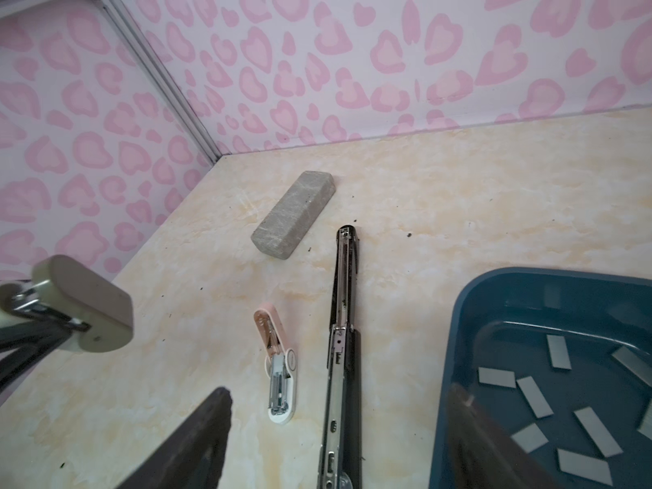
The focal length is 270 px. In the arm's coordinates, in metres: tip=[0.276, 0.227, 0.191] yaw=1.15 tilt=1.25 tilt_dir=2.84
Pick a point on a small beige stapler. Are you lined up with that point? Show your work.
Small beige stapler: at (81, 305)
Spot straight below the gripper: (411, 470)
Offset right in the picture ≈ -0.126 m
Offset up in the picture ≈ 0.047 m
Picture right, in the arm's axes = (cos(yaw), sin(yaw)) = (cos(1.15), sin(1.15)) = (0.408, 0.913)
Picture up, in the arm's axes = (-sin(yaw), cos(yaw)) = (-0.913, 0.408)
Move = offset right × picture right + offset up × picture up = -0.126 × (0.408, 0.913) + 0.047 × (-0.913, 0.408) = (-0.094, -0.096) m
New position = tip + move = (0.276, 0.227) + (-0.094, -0.096) = (0.182, 0.131) m
Length of the move = √((-0.094)² + (-0.096)²) = 0.134 m
Lined up (within 0.02 m)? 0.134 ≥ 0.02, so no
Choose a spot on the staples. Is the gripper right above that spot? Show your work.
Staples: at (594, 426)
Spot straight below the gripper: (411, 470)
Offset right in the picture ≈ 0.135 m
Offset up in the picture ≈ 0.017 m
Picture right, in the arm's axes = (cos(yaw), sin(yaw)) = (cos(1.15), sin(1.15)) = (0.408, 0.913)
Picture up, in the arm's axes = (-sin(yaw), cos(yaw)) = (-0.913, 0.408)
Move = offset right × picture right + offset up × picture up = 0.135 × (0.408, 0.913) + 0.017 × (-0.913, 0.408) = (0.040, 0.130) m
New position = tip + move = (0.276, 0.227) + (0.040, 0.130) = (0.316, 0.357) m
Length of the move = √(0.040² + 0.130²) = 0.136 m
Lined up (within 0.02 m)? 0.136 ≥ 0.02, so no
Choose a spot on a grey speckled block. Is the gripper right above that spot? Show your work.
Grey speckled block: at (293, 214)
Spot straight below the gripper: (411, 470)
Offset right in the picture ≈ -0.117 m
Offset up in the picture ≈ 0.299 m
Picture right, in the arm's axes = (cos(yaw), sin(yaw)) = (cos(1.15), sin(1.15)) = (0.408, 0.913)
Picture up, in the arm's axes = (-sin(yaw), cos(yaw)) = (-0.913, 0.408)
Move = offset right × picture right + offset up × picture up = -0.117 × (0.408, 0.913) + 0.299 × (-0.913, 0.408) = (-0.321, 0.015) m
New position = tip + move = (0.276, 0.227) + (-0.321, 0.015) = (-0.045, 0.242) m
Length of the move = √((-0.321)² + 0.015²) = 0.321 m
Lined up (within 0.02 m)? 0.321 ≥ 0.02, so no
